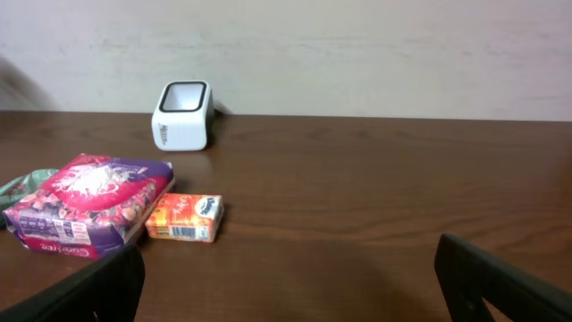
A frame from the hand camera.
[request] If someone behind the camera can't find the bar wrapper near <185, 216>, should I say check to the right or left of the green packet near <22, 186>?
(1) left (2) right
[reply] 2
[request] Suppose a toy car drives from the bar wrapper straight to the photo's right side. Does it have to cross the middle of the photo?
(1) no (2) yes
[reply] 2
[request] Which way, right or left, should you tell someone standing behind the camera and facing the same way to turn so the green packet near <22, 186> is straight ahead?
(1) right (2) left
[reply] 2
